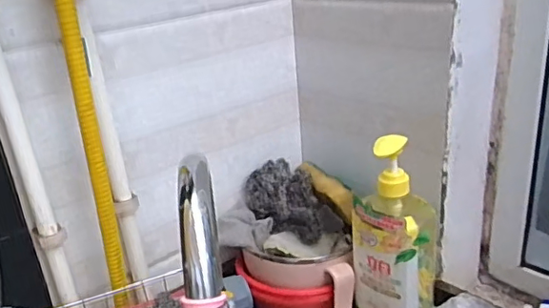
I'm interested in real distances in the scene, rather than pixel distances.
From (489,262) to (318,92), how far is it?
0.346m

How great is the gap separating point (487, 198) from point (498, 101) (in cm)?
13.8

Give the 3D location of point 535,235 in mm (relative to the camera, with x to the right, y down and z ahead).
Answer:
(419, 131, 875)

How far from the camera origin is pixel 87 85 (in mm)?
539

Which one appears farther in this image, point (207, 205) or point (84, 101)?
point (84, 101)

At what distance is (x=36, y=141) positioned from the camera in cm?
58.6

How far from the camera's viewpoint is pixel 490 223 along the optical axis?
2.518ft

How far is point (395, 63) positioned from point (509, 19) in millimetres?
140

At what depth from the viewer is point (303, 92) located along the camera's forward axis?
2.671 feet

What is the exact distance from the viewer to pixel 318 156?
832 millimetres

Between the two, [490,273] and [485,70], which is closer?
[485,70]

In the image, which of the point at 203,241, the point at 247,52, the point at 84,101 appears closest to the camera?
the point at 203,241

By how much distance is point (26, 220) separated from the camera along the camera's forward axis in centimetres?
59.3

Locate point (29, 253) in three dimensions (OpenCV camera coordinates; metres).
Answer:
(-0.268, 0.109, 0.601)

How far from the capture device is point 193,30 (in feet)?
2.257

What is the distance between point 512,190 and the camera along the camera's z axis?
0.728m

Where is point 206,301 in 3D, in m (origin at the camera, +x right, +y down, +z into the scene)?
(-0.044, 0.096, 0.353)

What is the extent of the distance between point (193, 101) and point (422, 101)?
0.283 meters

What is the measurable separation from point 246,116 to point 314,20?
15.7 centimetres

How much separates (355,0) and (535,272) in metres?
0.435

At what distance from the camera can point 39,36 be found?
57.0 centimetres

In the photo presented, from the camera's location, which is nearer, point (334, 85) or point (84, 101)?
point (84, 101)

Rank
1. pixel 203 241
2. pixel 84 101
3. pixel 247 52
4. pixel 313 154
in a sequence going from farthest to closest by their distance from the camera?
1. pixel 313 154
2. pixel 247 52
3. pixel 84 101
4. pixel 203 241
